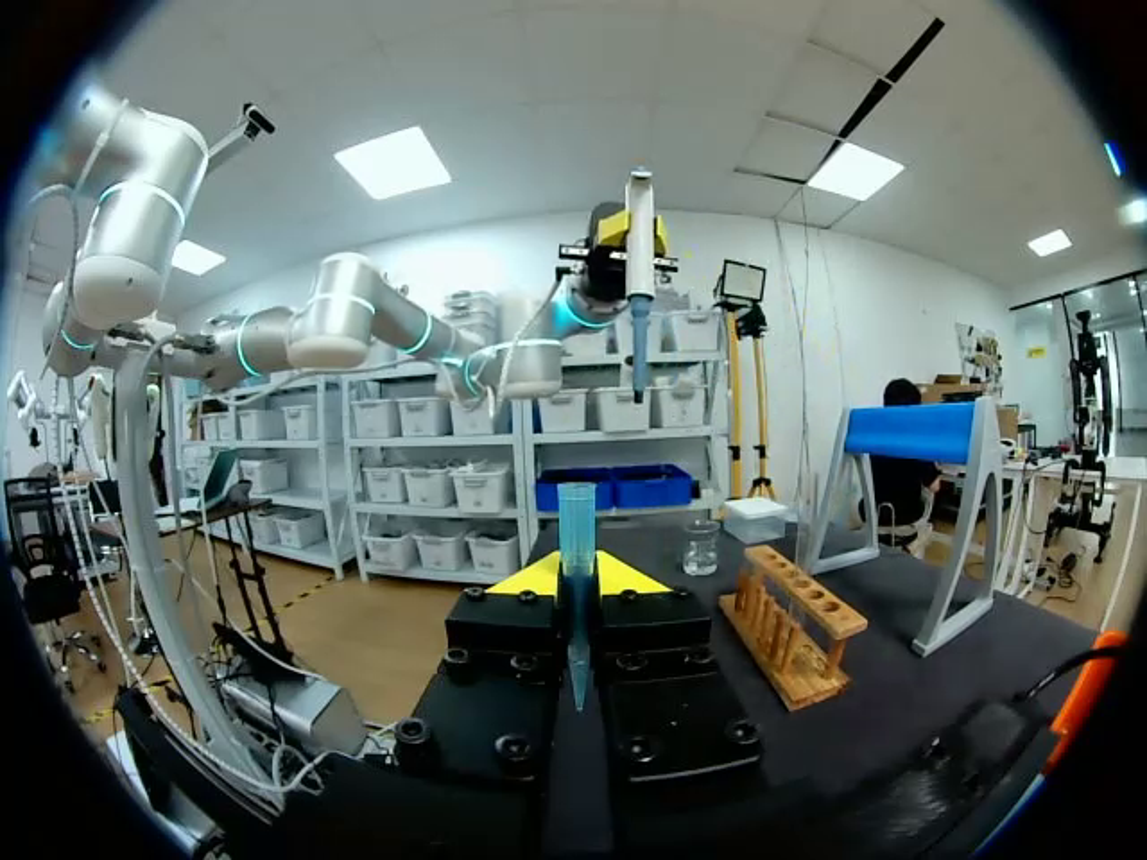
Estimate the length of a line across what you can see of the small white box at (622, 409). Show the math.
Real size ≈ 27.4 cm
Endpoints: (597, 409), (649, 409)
Apparent size = 649 − 597 = 52 px
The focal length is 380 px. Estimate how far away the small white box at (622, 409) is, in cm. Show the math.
Distance from the camera = focal length × real size ÷ apparent size = 380 × 27.4 ÷ 52 = 200.2 cm
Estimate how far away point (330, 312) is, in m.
0.467
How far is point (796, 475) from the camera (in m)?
2.494
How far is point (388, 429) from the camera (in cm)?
210.3
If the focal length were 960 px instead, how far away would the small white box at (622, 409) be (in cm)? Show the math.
Distance from the camera = focal length × real size ÷ apparent size = 960 × 27.4 ÷ 52 = 505.8 cm
